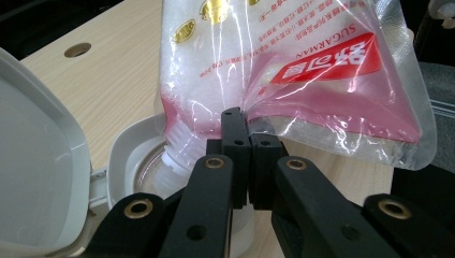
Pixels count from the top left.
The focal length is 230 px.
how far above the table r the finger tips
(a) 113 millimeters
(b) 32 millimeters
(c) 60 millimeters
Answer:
(a)
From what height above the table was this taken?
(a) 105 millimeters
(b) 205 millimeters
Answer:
(b)
